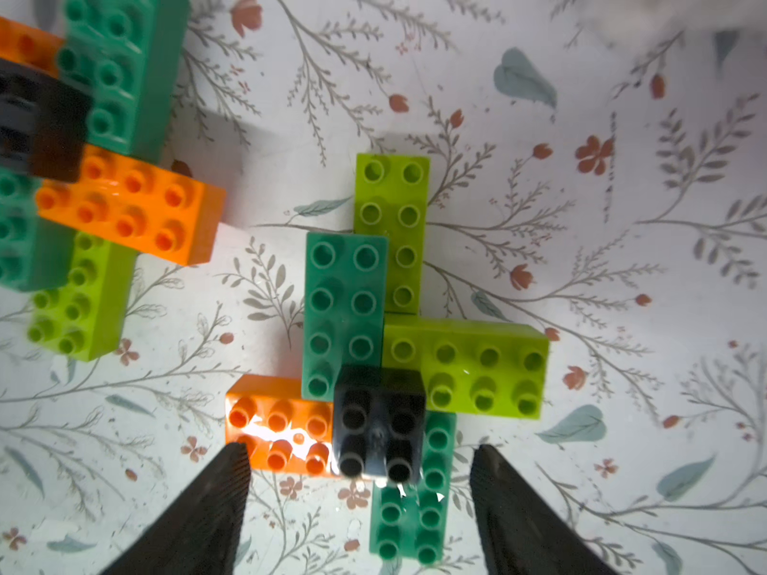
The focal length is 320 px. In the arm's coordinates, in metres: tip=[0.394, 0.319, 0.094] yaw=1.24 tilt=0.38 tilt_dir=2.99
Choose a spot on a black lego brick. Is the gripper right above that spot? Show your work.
Black lego brick: at (10, 116)
Spot straight below the gripper: (365, 439)
Error right in the image ≈ -0.121 m
Error up in the image ≈ 0.099 m
Image right, in the arm's axes = (cos(yaw), sin(yaw)) = (cos(1.24), sin(1.24)) = (0.325, 0.946)
Image up, in the arm's axes = (-sin(yaw), cos(yaw)) = (-0.946, 0.325)
Move = error right × image right + error up × image up = -0.121 × (0.325, 0.946) + 0.099 × (-0.946, 0.325) = (-0.133, -0.082) m
Goal = tip + move = (0.394, 0.319) + (-0.133, -0.082) = (0.261, 0.237) m
Distance to move = √((-0.133)² + (-0.082)²) = 0.156 m
Lined up (within 0.02 m)? 0.156 ≥ 0.02, so no
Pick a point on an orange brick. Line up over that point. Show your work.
Orange brick: at (135, 204)
Spot straight below the gripper: (365, 439)
Error right in the image ≈ -0.093 m
Error up in the image ≈ 0.075 m
Image right, in the arm's axes = (cos(yaw), sin(yaw)) = (cos(1.24), sin(1.24)) = (0.325, 0.946)
Image up, in the arm's axes = (-sin(yaw), cos(yaw)) = (-0.946, 0.325)
Move = error right × image right + error up × image up = -0.093 × (0.325, 0.946) + 0.075 × (-0.946, 0.325) = (-0.101, -0.064) m
Goal = tip + move = (0.394, 0.319) + (-0.101, -0.064) = (0.293, 0.255) m
Distance to move = √((-0.101)² + (-0.064)²) = 0.120 m
Already lined up (within 0.02 m)? 0.120 ≥ 0.02, so no
